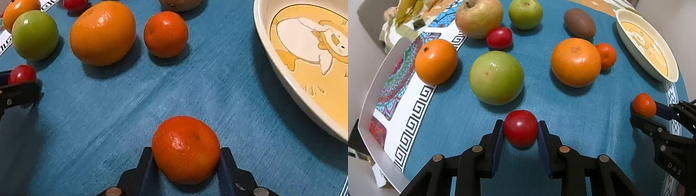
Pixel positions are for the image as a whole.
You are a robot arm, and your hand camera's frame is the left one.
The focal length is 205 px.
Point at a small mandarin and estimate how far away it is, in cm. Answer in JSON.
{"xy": [185, 148], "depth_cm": 10.1}
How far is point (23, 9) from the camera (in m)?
0.18
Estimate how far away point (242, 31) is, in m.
0.17
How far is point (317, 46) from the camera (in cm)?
15.9
